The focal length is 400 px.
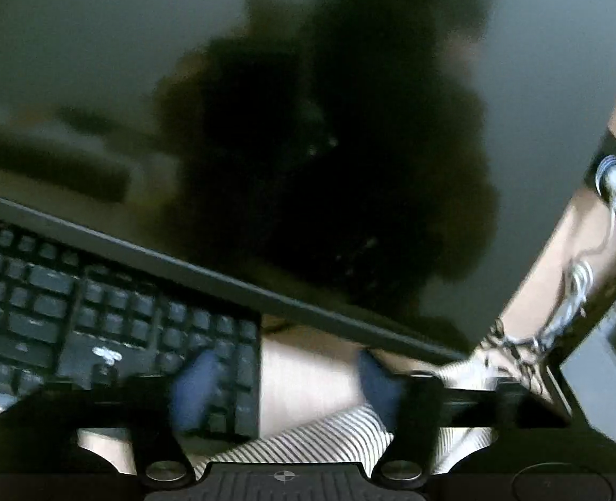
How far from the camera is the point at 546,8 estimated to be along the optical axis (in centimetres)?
18.5

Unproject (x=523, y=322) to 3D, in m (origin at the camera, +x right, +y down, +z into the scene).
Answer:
(0.362, 0.118, 0.590)

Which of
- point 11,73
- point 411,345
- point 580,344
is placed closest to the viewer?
point 11,73

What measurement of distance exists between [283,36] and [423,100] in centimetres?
8.7

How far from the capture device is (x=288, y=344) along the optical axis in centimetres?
39.0

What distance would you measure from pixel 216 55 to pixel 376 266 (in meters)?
0.17

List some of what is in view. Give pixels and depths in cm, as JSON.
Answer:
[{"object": "black keyboard", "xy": [16, 300], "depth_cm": 22.6}, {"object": "large dark monitor", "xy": [228, 93], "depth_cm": 20.3}, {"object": "striped garment", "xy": [323, 434], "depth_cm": 30.0}]

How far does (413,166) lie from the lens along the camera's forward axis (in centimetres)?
23.3

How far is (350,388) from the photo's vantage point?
0.38 metres

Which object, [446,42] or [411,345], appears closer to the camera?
[446,42]

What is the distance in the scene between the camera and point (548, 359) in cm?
57.5

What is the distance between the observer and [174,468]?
6.0 cm

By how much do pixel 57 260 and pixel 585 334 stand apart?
703mm

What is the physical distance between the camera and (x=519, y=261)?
0.27 m

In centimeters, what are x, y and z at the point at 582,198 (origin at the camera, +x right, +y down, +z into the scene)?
(40.5, -7.9, 47.9)

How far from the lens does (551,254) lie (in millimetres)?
528

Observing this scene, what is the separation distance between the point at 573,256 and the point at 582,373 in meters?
0.19

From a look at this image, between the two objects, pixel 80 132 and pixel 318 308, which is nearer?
pixel 80 132
